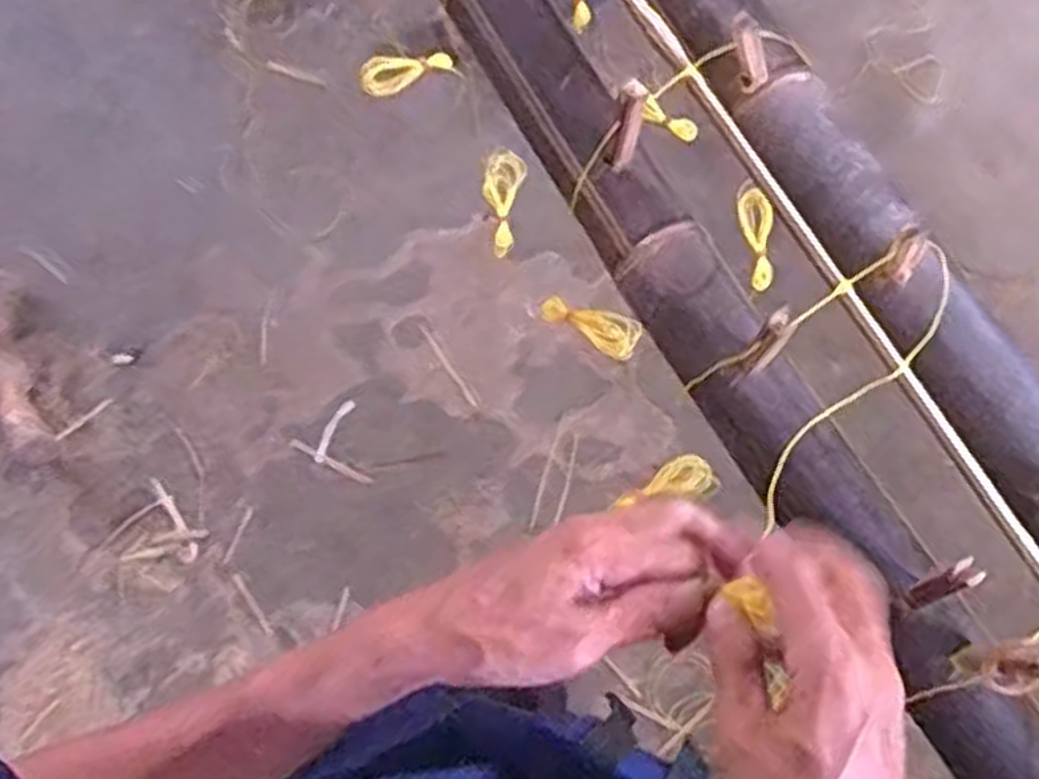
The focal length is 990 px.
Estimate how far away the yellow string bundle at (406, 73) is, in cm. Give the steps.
Edges: (358, 77), (457, 71)
Physical span ≈ 9.8 cm
Span in the image = √((457 − 358)² + (77 − 71)²) = 99 px
Distance from the camera = focal length × physical span ÷ span in the image = 990 × 9.8 ÷ 99 = 98.0 cm
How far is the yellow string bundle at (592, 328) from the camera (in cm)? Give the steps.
Edges: (543, 300), (637, 346)
Physical span ≈ 8.6 cm
Span in the image = √((637 − 543)² + (346 − 300)²) = 105 px
Distance from the camera = focal length × physical span ÷ span in the image = 990 × 8.6 ÷ 105 = 81.1 cm
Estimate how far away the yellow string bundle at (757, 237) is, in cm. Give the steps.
Edges: (748, 181), (769, 287)
Physical span ≈ 9.9 cm
Span in the image = √((769 − 748)² + (287 − 181)²) = 108 px
Distance from the camera = focal length × physical span ÷ span in the image = 990 × 9.9 ÷ 108 = 90.8 cm
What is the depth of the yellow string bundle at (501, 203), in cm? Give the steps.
Edges: (508, 149), (495, 255)
Physical span ≈ 10.1 cm
Span in the image = √((508 − 495)² + (255 − 149)²) = 107 px
Distance from the camera = focal length × physical span ÷ span in the image = 990 × 10.1 ÷ 107 = 93.4 cm
